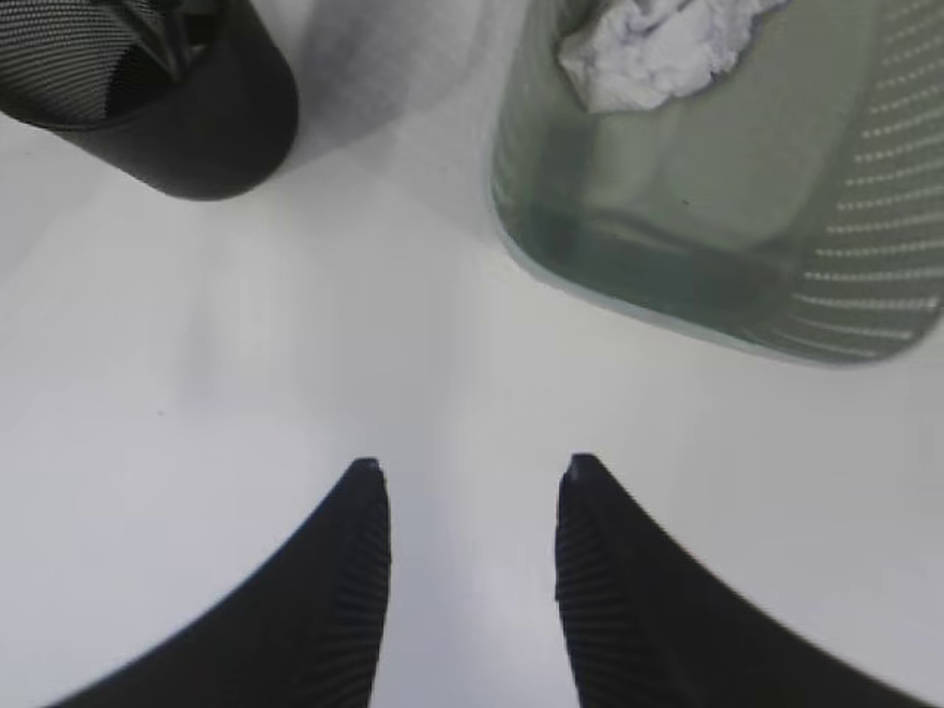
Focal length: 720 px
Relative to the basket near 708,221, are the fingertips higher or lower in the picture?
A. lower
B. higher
A.

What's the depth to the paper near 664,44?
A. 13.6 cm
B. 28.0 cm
B.

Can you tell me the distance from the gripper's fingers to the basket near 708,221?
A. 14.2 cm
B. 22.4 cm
B.

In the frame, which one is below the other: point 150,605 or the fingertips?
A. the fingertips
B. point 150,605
B.

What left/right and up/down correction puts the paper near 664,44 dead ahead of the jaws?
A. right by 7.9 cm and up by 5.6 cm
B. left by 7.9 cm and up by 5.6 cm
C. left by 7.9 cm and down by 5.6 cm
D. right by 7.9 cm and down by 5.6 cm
A.

